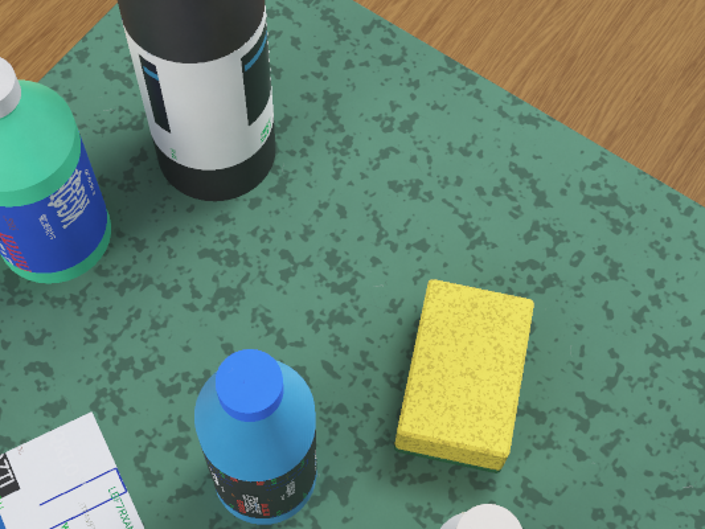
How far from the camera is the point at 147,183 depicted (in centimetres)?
74.2

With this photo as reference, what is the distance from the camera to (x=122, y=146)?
0.753 m

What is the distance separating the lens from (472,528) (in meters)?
0.513

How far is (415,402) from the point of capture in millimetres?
646

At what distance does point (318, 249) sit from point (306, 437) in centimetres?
19.0

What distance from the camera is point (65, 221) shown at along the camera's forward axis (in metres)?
0.654

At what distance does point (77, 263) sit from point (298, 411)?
215 mm

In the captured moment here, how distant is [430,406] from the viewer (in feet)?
2.116

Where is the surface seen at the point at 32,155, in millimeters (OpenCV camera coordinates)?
(-164, -56, 601)

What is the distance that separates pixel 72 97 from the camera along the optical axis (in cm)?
76.7

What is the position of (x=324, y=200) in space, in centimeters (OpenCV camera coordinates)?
(-1.8, -4.1, 73.9)

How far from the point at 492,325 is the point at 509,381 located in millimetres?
34

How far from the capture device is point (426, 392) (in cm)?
64.8

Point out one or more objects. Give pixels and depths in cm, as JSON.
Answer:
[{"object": "bottle", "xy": [258, 437], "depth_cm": 53.9}, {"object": "sponge", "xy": [464, 377], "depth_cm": 65.3}]
